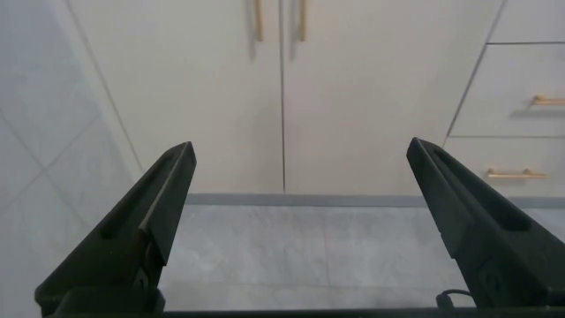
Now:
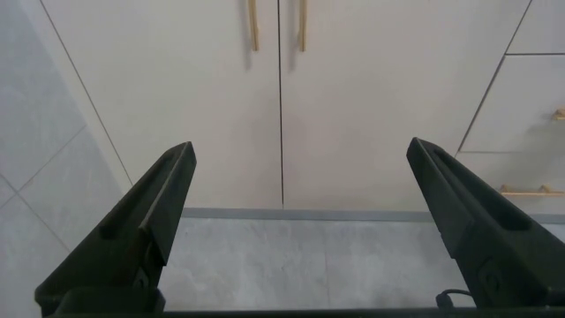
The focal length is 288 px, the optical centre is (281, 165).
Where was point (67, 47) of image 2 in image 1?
[87, 39]
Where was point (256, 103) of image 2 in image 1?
[260, 91]
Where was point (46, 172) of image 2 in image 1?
[66, 155]
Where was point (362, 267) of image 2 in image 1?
[359, 248]
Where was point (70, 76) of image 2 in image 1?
[88, 66]
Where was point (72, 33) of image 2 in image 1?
[92, 26]
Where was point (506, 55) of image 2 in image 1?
[487, 44]
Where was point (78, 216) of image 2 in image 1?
[94, 198]
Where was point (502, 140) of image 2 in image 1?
[488, 124]
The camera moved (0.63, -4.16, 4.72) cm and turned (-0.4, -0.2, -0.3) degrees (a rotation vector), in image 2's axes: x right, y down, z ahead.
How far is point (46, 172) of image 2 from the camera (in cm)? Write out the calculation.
Match in image 1: (66, 155)
Lens distortion: small
Corrected for the turn = (66, 155) rotated by (0.4, 0.2, 0.3) degrees = (68, 152)
Disparity in x = 68 − 46 = 22 px
Pixels from centre = 68 − 281 = -213 px
Depth = (focal length × move right − pixels from centre × move ahead) ÷ disparity = (288 × 0.63 − (-213) × 4.72) ÷ 22 = (181.44 − (-1005.36)) ÷ 22 = 1186.8 ÷ 22 = 53.9 cm
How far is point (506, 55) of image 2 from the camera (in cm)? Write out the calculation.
Match in image 1: (487, 44)
Lens distortion: small
Corrected for the turn = (487, 44) rotated by (0.4, 0.2, 0.3) degrees = (490, 42)
Disparity in x = 490 − 506 = -16 px
Pixels from centre = 490 − 281 = 209 px
Depth = (focal length × move right − pixels from centre × move ahead) ÷ disparity = (288 × 0.63 − 209 × 4.72) ÷ (-16) = (181.44 − 986.48) ÷ (-16) = -805.04 ÷ (-16) = 50.3 cm
